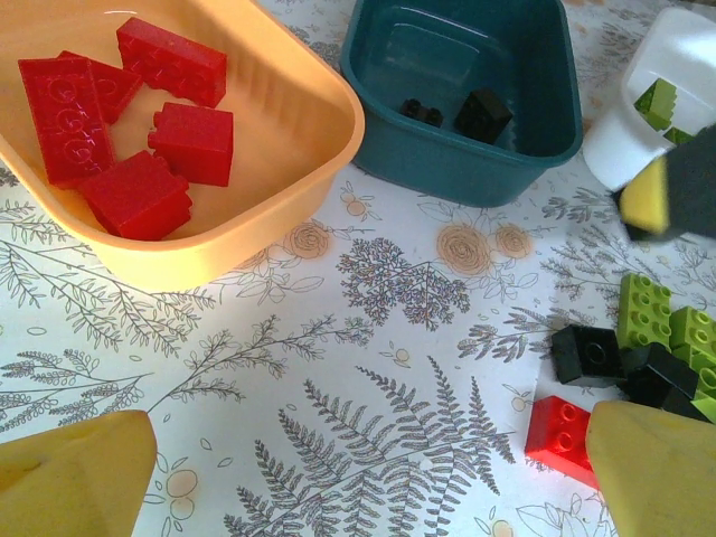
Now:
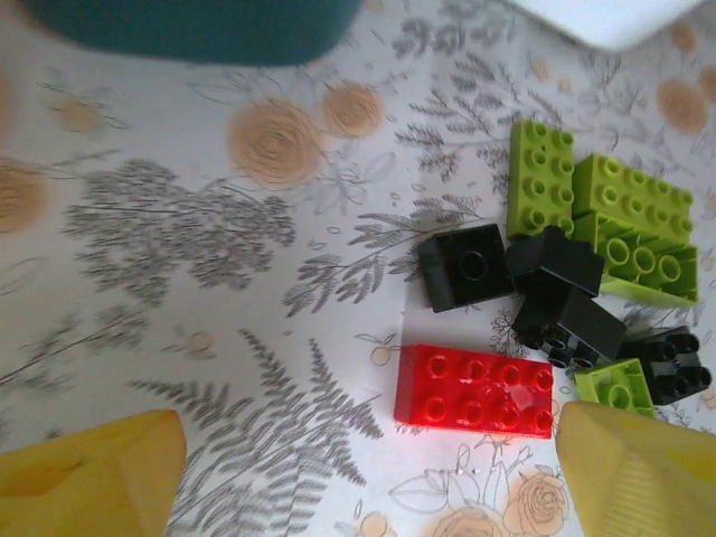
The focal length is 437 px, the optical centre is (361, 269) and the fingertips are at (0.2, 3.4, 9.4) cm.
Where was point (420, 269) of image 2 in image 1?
[551, 353]
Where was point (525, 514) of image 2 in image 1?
out of view
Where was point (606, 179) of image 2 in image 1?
[698, 325]
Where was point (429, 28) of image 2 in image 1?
[566, 205]
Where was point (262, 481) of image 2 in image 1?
[428, 463]
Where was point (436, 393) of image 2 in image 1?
[566, 430]
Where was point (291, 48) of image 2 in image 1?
[481, 198]
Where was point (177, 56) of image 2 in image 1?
[414, 187]
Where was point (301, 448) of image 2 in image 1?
[457, 449]
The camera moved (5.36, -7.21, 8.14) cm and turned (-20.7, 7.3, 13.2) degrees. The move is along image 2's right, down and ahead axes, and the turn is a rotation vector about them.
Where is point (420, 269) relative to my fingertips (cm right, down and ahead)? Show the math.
Match in image 1: (551, 353)
Lens distortion: small
Corrected for the turn = (551, 353) rotated by (20.7, -7.3, -13.2) degrees = (485, 156)
Parallax in y = 156 - 269 = -113 px
Pixels from centre = 156 - 269 = -113 px
Depth = (focal length * move down - pixels from centre * move ahead) / parallax = (437 * (-7.21) - (-113) * 8.14) / (-113) = (-3150.77 - (-919.82)) / (-113) = -2230.95 / (-113) = 19.7 cm
Right of the camera = (x - centre x) * depth / focal length = (420 - 361) * 19.7 / 437 = 2.7 cm
Down from the camera = (y - centre y) * depth / focal length = (269 - 269) * 19.7 / 437 = 0.0 cm
Offset = (right, down, depth) - fingertips = (2.7, 0.0, 19.7) - (0.2, 3.4, 9.4) = (2.5, -3.4, 10.3) cm
Would the fingertips close on that exact spot? no
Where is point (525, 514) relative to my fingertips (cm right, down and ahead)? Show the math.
Match in image 1: out of view, so can't triangulate
Depth by eye ≈ 18.9 cm
Right of the camera = (x - centre x) * depth / focal length = (525 - 361) * 18.9 / 437 = 7.1 cm
Down from the camera = (y - centre y) * depth / focal length = (514 - 269) * 18.9 / 437 = 10.6 cm
Offset = (right, down, depth) - fingertips = (7.1, 10.6, 18.9) - (0.2, 3.4, 9.4) = (6.9, 7.2, 9.5) cm
Would the fingertips close on that exact spot? no
